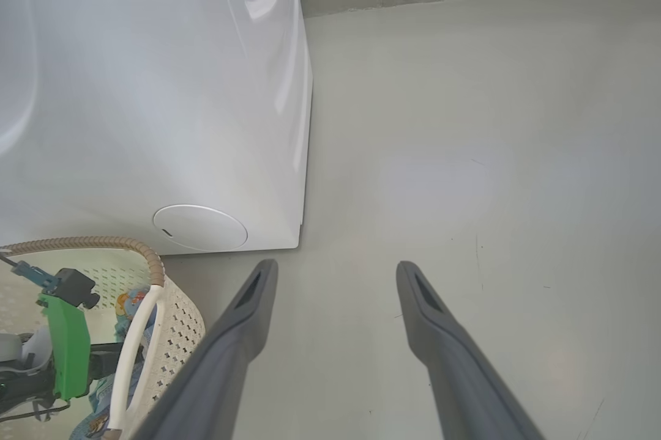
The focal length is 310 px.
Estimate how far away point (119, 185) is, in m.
0.28
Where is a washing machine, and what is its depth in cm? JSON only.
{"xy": [119, 121], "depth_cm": 22.0}
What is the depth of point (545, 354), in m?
0.30
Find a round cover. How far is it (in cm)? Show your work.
Position in the image: (200, 227)
Edges: (153, 216), (246, 240)
Span in pixels = sqrt((246 - 153)**2 + (240 - 216)**2) = 96 px
True span ~ 10.2 cm
Depth = focal length * true span / span in pixels = 310 * 10.2 / 96 = 32.9 cm
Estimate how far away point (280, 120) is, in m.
0.33
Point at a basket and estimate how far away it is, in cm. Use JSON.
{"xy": [143, 318], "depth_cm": 22.6}
